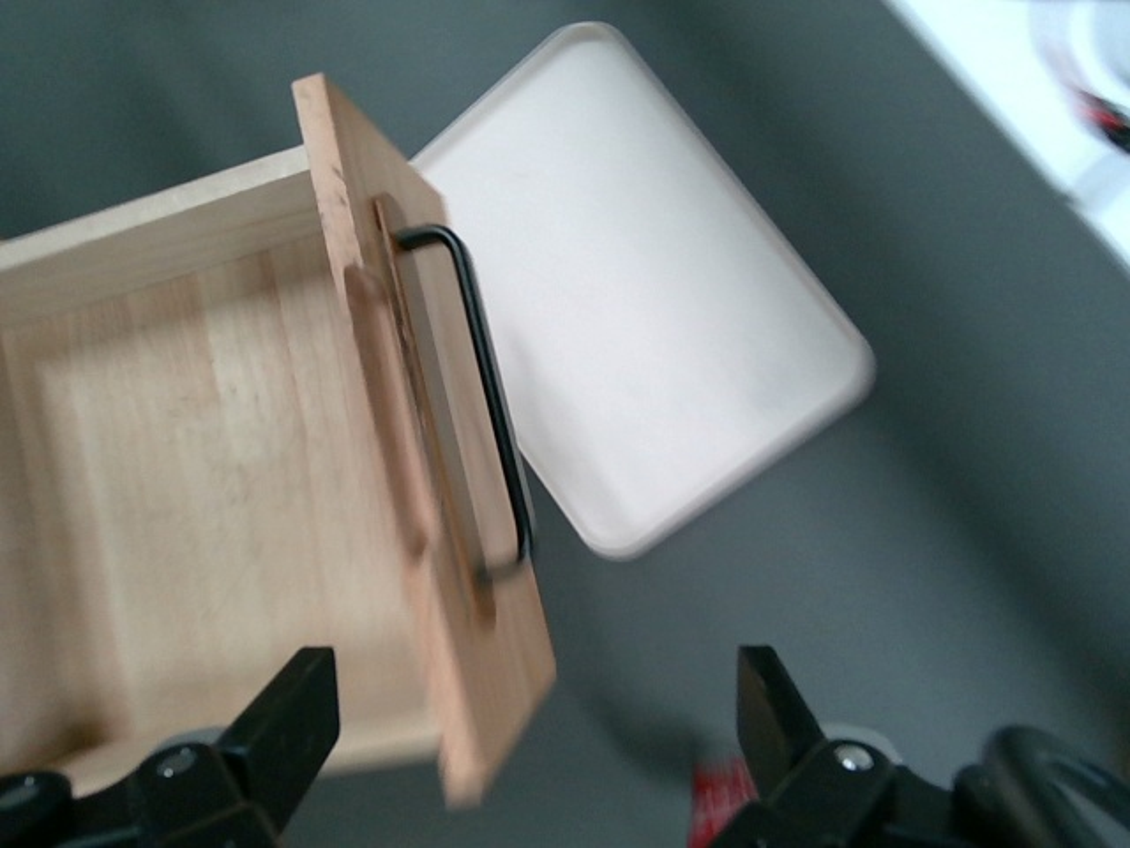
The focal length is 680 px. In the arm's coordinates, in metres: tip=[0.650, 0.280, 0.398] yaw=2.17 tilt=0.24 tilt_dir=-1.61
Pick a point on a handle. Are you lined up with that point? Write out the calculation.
Handle: pixel (507, 451)
Spot straight below the gripper: (662, 495)
Error right in the picture ≈ -0.042 m
Error up in the picture ≈ 0.045 m
Picture right, in the arm's axes = (cos(yaw), sin(yaw)) = (cos(2.17), sin(2.17)) = (-0.564, 0.826)
Picture up, in the arm's axes = (-sin(yaw), cos(yaw)) = (-0.826, -0.564)
Move = error right × picture right + error up × picture up = -0.042 × (-0.564, 0.826) + 0.045 × (-0.826, -0.564) = (-0.013, -0.060) m
Goal = tip + move = (0.650, 0.280) + (-0.013, -0.060) = (0.637, 0.220) m
Distance to move = √((-0.013)² + (-0.060)²) = 0.061 m
Lined up (within 0.02 m)? 0.061 ≥ 0.02, so no
